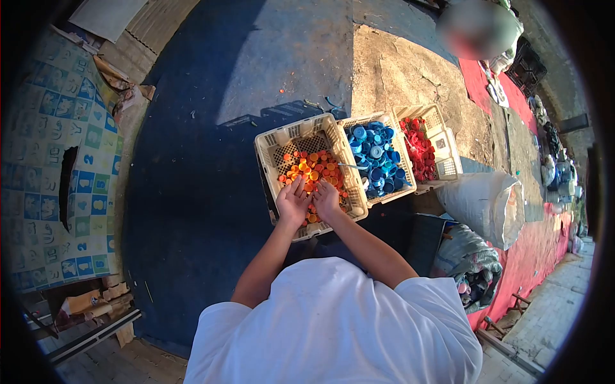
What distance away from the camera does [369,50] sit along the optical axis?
1.538 meters

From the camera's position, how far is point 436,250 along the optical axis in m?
1.071

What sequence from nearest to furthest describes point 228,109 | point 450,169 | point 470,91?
point 450,169 → point 228,109 → point 470,91

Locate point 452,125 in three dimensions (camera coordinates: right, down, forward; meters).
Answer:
(1.637, -0.733, 1.551)

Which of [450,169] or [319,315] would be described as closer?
[319,315]

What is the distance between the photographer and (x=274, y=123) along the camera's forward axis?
147.5 cm

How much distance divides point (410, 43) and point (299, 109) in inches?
68.99

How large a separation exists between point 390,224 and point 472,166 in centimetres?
122.1

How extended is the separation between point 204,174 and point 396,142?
140.5 cm

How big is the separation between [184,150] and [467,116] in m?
3.044

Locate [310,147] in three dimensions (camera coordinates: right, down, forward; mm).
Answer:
(47, -229, 960)

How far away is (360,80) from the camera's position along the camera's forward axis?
4.925 feet

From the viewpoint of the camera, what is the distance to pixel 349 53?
5.039 ft

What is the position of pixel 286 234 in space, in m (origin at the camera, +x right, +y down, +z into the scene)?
(-0.038, 0.111, 0.515)

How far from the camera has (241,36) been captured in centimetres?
149.2

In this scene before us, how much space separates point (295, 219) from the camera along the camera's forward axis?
54.9 centimetres

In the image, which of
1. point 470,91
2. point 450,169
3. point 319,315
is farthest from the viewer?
point 470,91

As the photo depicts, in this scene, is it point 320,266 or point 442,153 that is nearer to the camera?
point 320,266

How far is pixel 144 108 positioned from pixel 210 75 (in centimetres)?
77.3

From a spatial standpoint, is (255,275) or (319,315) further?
(255,275)

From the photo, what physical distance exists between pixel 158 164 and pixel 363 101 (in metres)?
1.934

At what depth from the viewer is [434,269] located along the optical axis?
98.9cm

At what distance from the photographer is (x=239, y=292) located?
0.394m
